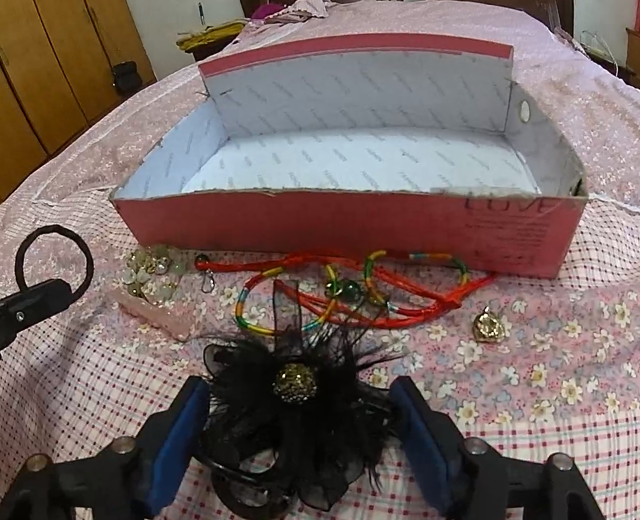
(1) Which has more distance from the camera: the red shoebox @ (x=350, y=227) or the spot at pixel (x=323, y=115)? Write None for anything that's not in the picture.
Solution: the spot at pixel (x=323, y=115)
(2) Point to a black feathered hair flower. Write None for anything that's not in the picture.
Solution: (x=292, y=408)
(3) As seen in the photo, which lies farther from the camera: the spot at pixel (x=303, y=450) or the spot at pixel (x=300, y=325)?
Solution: the spot at pixel (x=300, y=325)
